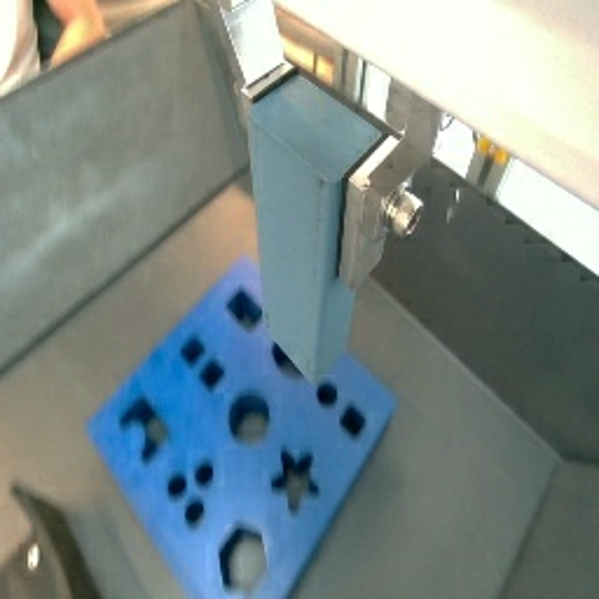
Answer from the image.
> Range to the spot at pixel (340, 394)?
38.1 cm
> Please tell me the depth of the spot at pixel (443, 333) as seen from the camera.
44.8 cm
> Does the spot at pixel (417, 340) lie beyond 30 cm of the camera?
yep
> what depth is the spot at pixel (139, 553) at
36.2 cm
